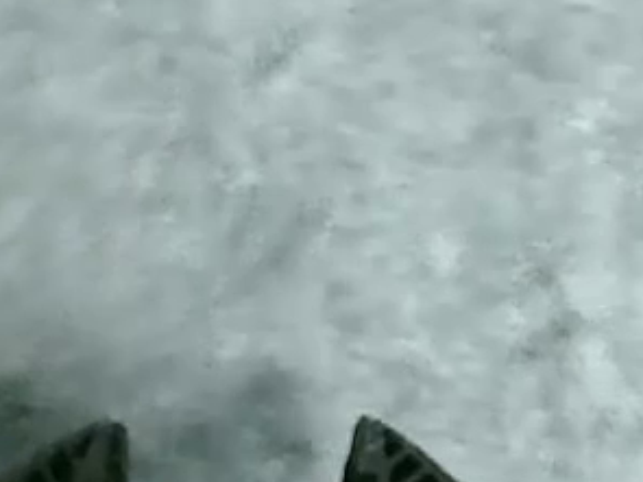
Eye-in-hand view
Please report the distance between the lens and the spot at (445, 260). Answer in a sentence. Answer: In this image, the depth of the spot at (445, 260) is roughly 14 cm.
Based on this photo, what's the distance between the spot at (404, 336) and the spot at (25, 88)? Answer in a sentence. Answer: Measured in 3D, the distance from the spot at (404, 336) to the spot at (25, 88) is 7 cm.
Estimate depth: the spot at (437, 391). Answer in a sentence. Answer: As far as I can tell, the spot at (437, 391) is 14 cm from the camera.
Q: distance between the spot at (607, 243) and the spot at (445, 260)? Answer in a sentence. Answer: The Euclidean distance from the spot at (607, 243) to the spot at (445, 260) measures 2 cm.
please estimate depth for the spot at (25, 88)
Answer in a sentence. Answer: The picture puts the spot at (25, 88) at a depth of 14 cm.
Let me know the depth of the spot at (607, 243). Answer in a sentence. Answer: The depth of the spot at (607, 243) is 14 cm.
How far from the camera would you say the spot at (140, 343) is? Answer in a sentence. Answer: In camera coordinates, the spot at (140, 343) has a depth of 14 cm.
